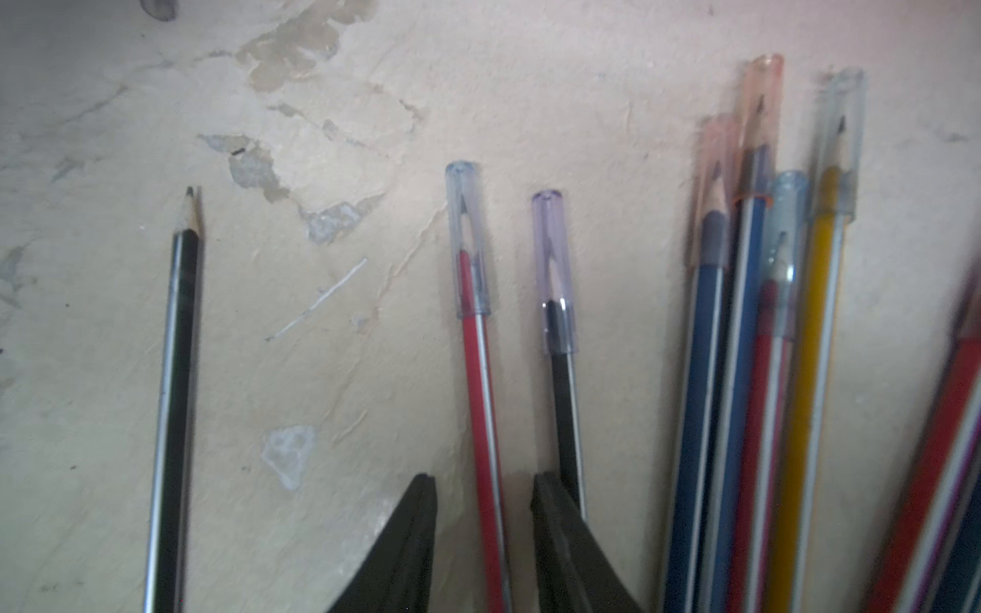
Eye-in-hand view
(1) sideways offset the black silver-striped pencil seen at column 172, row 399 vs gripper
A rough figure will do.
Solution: left: 101 millimetres
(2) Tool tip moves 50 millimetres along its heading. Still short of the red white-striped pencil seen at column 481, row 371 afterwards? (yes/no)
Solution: no
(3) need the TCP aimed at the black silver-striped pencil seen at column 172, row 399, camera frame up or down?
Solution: up
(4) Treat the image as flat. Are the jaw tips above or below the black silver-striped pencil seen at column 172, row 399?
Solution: below
